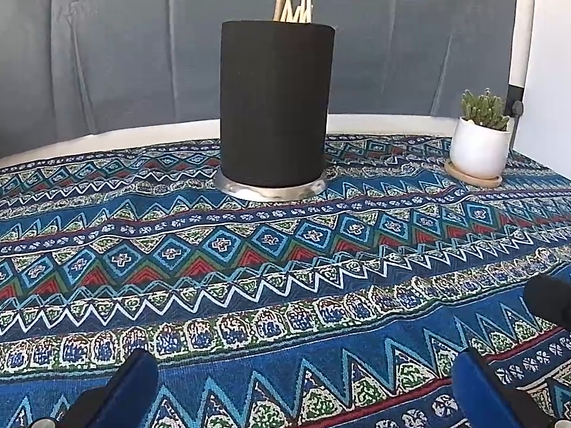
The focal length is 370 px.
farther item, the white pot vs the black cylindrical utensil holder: The white pot
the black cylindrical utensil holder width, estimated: 9.5 cm
